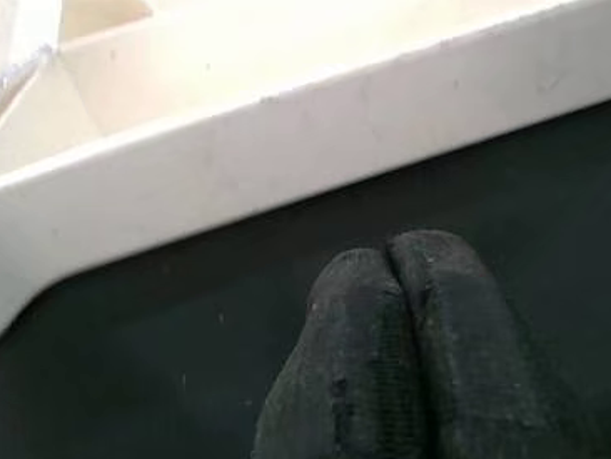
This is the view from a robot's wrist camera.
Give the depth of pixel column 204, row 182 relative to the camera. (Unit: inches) 5.3 in.
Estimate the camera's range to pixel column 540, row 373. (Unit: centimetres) 6.0 cm.
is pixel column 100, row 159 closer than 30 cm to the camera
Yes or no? Yes.
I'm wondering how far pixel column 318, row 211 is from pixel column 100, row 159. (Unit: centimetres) 4.3 cm.
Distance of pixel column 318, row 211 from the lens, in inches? 5.3 in.
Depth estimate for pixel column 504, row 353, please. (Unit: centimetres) 6.2 cm.
